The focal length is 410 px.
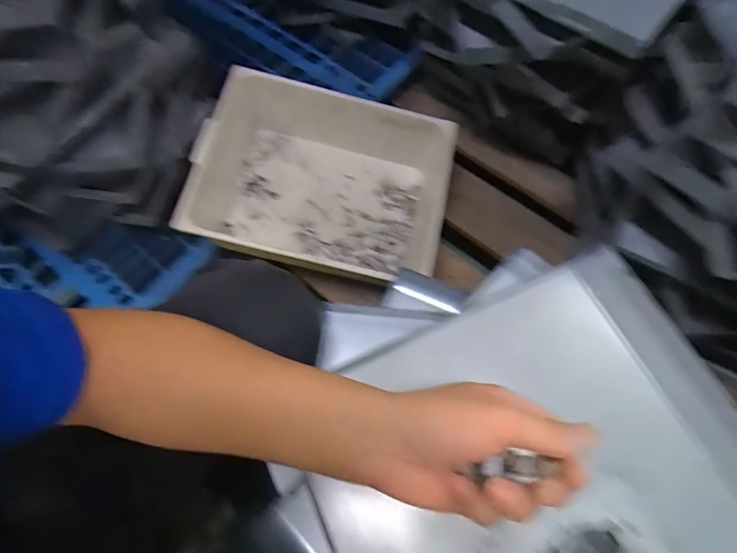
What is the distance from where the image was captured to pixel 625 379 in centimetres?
37.0

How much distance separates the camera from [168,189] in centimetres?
60.2

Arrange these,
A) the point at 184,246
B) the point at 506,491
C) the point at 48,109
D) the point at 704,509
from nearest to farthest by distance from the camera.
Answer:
the point at 506,491
the point at 704,509
the point at 48,109
the point at 184,246

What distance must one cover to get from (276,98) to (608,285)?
0.549 meters

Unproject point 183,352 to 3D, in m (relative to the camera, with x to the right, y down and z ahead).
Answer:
(-0.126, 0.052, 0.279)

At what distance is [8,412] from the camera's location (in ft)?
0.799

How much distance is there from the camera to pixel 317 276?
2.152ft

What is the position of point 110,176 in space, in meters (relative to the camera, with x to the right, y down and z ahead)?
(-0.340, -0.132, 0.539)

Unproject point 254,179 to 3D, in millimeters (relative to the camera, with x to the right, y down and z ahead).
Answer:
(-192, -164, 691)

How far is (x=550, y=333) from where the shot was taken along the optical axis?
378 mm

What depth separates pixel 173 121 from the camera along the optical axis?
666mm

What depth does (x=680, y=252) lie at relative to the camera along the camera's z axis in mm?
499

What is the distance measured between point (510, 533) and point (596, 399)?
0.145 meters

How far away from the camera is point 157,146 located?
2.188ft

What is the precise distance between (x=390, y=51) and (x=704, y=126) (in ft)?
1.846

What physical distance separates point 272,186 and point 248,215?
70 millimetres

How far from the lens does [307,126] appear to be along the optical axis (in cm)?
70.0

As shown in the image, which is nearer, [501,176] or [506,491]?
[506,491]

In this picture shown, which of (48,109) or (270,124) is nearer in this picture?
(48,109)

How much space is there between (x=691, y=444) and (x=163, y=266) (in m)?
0.710

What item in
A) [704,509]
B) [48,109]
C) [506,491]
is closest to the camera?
[506,491]

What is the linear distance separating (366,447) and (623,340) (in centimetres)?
27.5

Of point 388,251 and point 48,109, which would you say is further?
point 388,251
